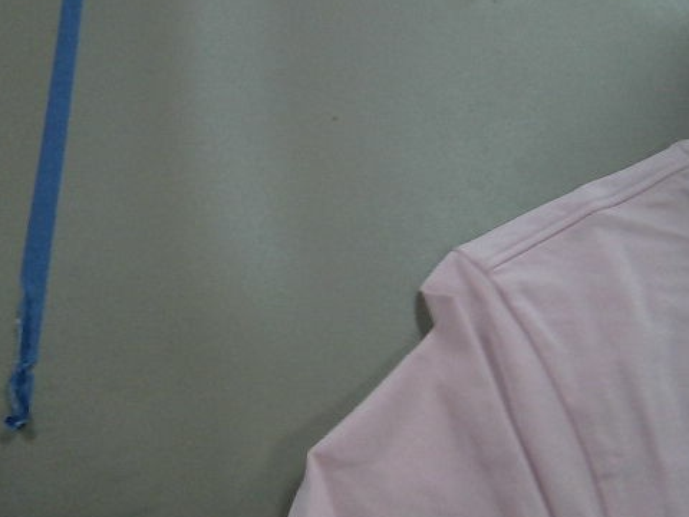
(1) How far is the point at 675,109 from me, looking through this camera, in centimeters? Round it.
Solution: About 34 cm
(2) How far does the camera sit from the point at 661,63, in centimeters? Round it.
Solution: About 35 cm
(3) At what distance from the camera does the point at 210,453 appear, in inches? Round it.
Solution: About 9 in
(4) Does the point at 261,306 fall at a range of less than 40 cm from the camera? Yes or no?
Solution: Yes
